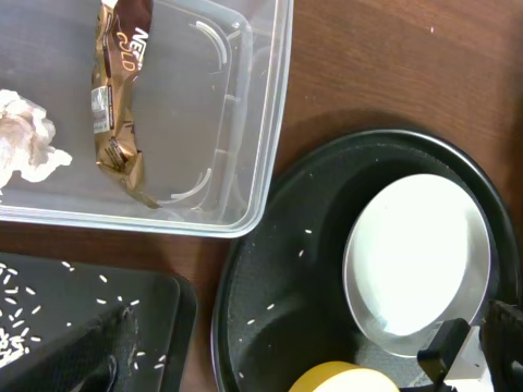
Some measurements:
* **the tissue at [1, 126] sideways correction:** Left 18.3 cm
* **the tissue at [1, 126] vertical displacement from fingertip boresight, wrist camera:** Up 1.8 cm
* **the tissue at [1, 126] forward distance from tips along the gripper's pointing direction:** 13.2 cm
